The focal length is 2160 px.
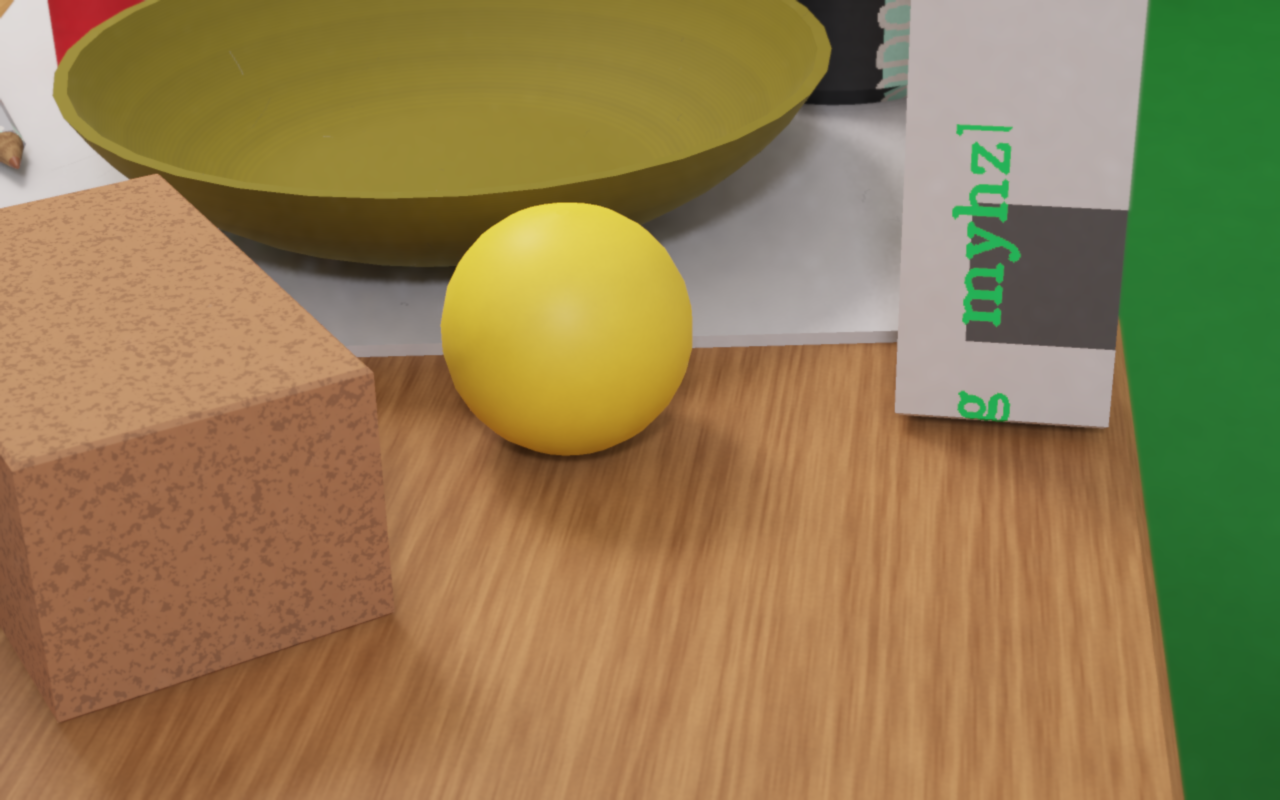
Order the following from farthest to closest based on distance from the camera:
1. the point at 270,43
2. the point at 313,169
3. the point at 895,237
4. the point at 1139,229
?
the point at 1139,229, the point at 270,43, the point at 313,169, the point at 895,237

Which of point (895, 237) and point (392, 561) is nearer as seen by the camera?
point (392, 561)

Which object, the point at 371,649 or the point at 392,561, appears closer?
the point at 371,649

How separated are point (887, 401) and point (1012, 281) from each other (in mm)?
39

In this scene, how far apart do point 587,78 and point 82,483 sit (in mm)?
249

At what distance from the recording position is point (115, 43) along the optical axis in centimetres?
49.0

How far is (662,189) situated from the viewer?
41.9cm

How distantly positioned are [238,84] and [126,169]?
9.2 cm

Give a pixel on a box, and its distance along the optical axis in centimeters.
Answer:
[171,453], 30.8 centimeters

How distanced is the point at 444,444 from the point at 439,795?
10.1cm

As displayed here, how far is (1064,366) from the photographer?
0.38m

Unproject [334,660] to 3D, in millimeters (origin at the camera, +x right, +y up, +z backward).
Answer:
(-47, -40, -330)

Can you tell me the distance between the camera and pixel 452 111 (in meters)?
0.52

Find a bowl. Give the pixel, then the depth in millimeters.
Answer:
[434, 110], 523 millimeters

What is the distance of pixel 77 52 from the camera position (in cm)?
47.5

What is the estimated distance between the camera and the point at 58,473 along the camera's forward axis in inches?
11.82

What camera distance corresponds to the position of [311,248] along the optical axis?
42.4cm

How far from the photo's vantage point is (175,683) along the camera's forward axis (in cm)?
32.4

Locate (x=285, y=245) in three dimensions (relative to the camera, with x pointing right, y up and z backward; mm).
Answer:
(-70, 31, -427)
